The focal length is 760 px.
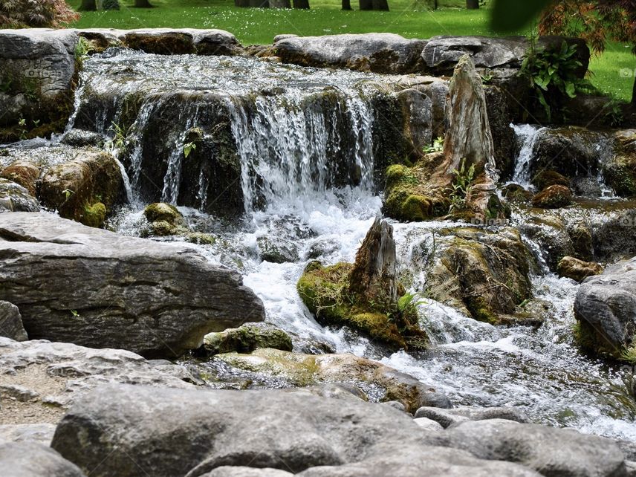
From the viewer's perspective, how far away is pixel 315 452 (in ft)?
11.0

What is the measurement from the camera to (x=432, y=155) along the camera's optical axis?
1459 centimetres

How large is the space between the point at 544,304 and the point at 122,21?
20.7m

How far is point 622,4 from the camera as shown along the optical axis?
8289 mm

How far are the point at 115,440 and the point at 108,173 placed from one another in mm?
10365

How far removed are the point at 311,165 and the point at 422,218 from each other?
2902 mm

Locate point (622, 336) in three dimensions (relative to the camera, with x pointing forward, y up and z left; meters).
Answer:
(9.74, -1.27, -3.92)

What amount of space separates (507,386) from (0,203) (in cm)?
703

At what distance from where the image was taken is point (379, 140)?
15.9 metres

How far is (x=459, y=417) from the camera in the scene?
6.14 metres

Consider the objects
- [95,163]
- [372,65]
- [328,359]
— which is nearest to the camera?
[328,359]

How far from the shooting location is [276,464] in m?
3.33

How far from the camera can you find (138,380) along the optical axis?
565 cm

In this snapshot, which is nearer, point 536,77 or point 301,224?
point 301,224

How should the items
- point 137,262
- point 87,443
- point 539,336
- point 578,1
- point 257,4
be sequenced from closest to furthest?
point 578,1 < point 87,443 < point 137,262 < point 539,336 < point 257,4

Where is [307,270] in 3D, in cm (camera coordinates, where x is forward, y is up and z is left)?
(1132, -47, 15)

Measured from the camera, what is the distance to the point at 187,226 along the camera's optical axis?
41.7ft

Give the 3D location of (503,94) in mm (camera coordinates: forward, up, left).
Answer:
(17575, 3341, -4308)

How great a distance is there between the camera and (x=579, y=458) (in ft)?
11.3

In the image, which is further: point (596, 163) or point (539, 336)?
point (596, 163)

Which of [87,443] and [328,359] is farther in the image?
[328,359]

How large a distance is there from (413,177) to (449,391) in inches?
248

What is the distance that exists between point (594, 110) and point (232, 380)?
534 inches
